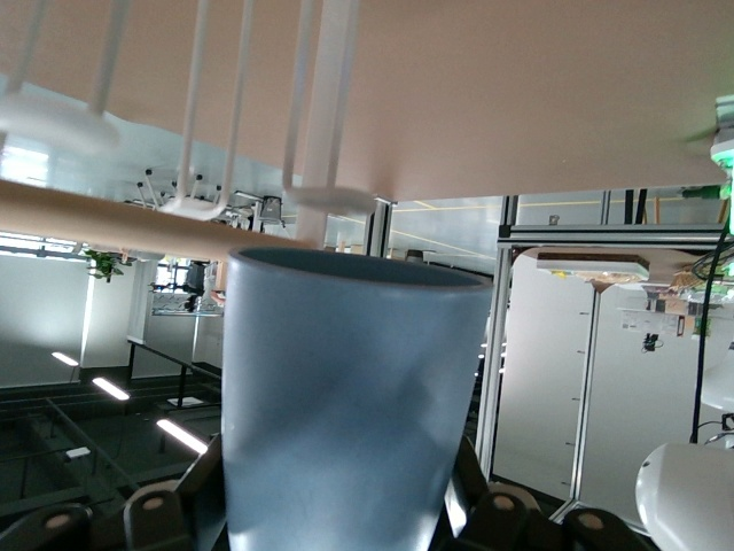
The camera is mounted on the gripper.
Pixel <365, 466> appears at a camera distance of 10.2 cm.
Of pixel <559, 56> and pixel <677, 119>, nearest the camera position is pixel <559, 56>.
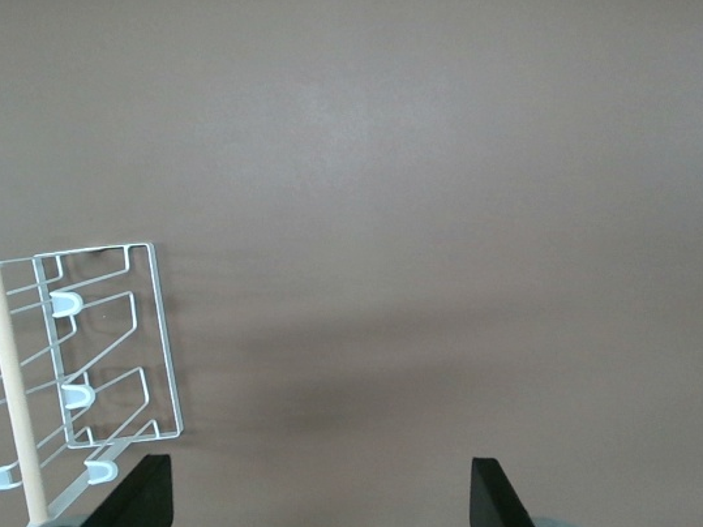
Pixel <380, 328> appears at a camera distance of 57.6 cm.
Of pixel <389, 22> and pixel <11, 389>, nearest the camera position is pixel <11, 389>.
